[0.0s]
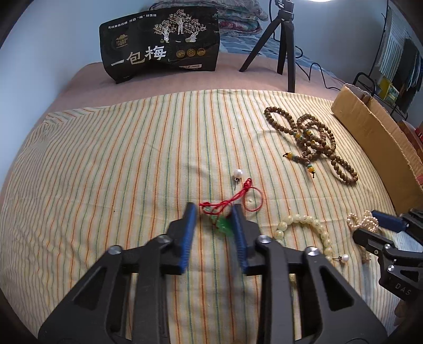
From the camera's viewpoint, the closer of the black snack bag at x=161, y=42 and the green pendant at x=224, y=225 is the green pendant.
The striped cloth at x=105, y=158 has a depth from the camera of 14.3 centimetres.
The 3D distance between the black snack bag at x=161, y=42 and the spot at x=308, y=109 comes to 28.4 centimetres.
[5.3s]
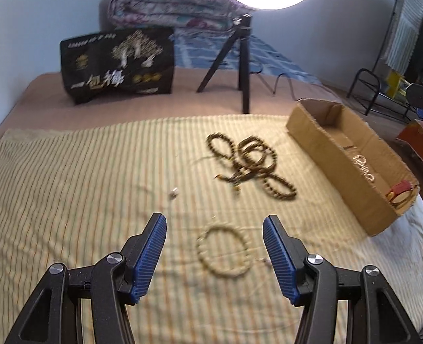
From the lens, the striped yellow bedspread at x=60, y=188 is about 21.2 centimetres away.
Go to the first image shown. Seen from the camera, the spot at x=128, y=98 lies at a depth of 21.7 centimetres.
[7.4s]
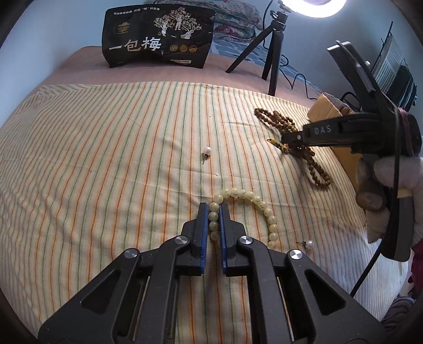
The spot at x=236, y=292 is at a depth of 9.0 centimetres.
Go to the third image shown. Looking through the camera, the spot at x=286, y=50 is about 122.9 centimetres away.
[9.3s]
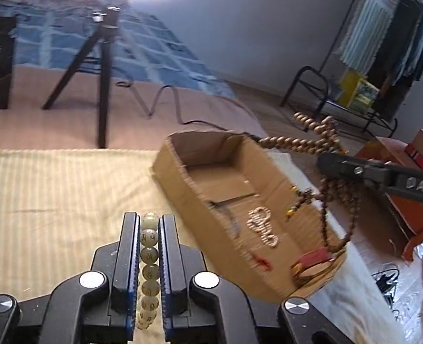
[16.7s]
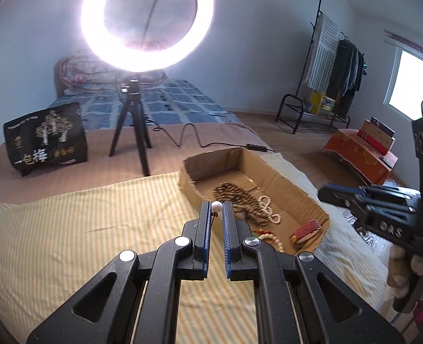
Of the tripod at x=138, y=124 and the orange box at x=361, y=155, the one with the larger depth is the orange box.
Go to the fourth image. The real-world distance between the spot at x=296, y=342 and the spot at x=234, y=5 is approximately 197.8 centimetres.
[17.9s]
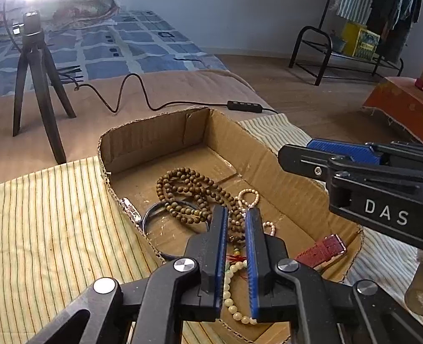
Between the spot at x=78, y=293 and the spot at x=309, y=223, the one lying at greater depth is the spot at x=309, y=223.
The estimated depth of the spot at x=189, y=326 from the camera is 19.6 centimetres.
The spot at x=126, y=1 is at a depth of 124.3 centimetres.
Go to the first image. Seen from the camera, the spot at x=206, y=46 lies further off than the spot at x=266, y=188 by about 11.4 centimetres.
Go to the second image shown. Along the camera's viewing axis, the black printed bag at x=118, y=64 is 32.7 centimetres out.
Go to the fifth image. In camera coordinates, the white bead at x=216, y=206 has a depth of 12.5 centimetres.
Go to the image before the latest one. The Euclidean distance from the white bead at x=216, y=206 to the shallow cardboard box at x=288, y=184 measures 26.0 centimetres.
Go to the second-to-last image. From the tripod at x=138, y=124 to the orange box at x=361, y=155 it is 165.5 centimetres.
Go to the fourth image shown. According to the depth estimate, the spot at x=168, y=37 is 116.9 centimetres from the camera.
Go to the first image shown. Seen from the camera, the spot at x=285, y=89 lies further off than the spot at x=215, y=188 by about 14.4 centimetres.
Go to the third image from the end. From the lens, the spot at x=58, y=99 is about 44.7 centimetres away.
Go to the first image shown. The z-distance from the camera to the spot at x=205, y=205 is 12.3 centimetres.
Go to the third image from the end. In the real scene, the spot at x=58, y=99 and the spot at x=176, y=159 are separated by 26.7 centimetres, point to point.
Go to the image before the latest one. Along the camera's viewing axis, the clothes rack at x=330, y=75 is 160.1 centimetres out.
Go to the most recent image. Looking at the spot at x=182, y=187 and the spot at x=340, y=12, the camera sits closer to the spot at x=182, y=187.
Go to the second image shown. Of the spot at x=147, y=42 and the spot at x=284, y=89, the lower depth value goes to the spot at x=147, y=42.
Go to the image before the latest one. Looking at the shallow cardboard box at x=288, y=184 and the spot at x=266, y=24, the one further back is the spot at x=266, y=24.
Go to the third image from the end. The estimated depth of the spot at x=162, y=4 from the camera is 151.3 centimetres.
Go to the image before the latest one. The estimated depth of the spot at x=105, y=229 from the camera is 24.0 centimetres.
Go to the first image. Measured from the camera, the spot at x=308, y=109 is 22.7 centimetres away.
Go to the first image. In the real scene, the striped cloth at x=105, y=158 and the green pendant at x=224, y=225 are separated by 13.2 centimetres, point to point.
